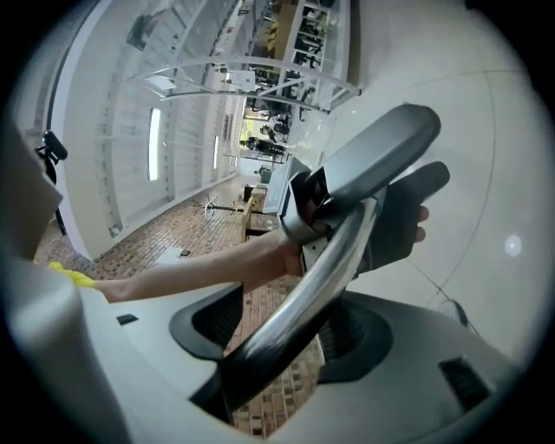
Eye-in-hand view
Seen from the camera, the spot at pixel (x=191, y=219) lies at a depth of 209.0 cm.
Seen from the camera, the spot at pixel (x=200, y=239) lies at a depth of 164.1 cm.
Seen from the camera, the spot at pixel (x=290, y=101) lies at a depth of 109.7 cm.
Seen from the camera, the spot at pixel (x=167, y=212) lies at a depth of 215.5 cm.
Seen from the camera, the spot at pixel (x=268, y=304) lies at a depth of 101.6 cm.
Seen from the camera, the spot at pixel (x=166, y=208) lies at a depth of 225.2 cm.
